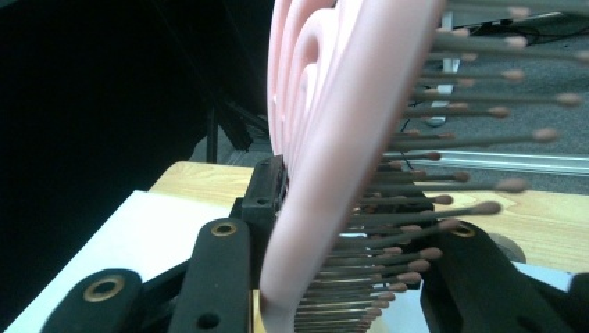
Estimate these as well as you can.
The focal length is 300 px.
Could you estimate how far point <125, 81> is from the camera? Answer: 1.120m
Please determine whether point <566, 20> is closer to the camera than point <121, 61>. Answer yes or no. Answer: No
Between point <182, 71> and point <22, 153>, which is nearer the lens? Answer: Point <22, 153>
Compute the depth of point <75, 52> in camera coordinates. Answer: 0.961m
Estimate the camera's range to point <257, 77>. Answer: 1.272m
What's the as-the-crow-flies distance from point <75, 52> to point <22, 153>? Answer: 0.358m
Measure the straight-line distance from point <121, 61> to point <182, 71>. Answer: 0.296m
